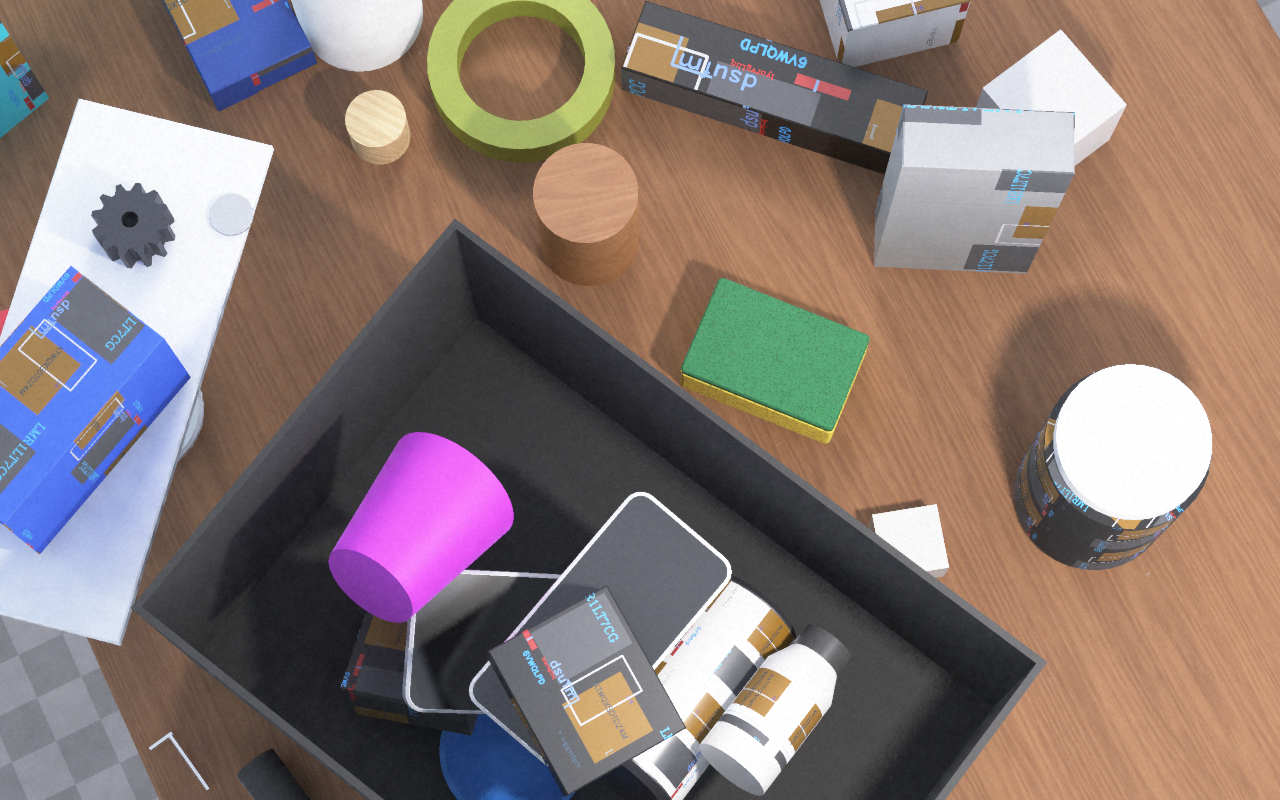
### What's the distance from my viewpoint to the box located at [972, 187]? Report lengths in feet. No need to be exact. Spell it out.
Four feet

### is the jar over 0.14 feet wide
Yes

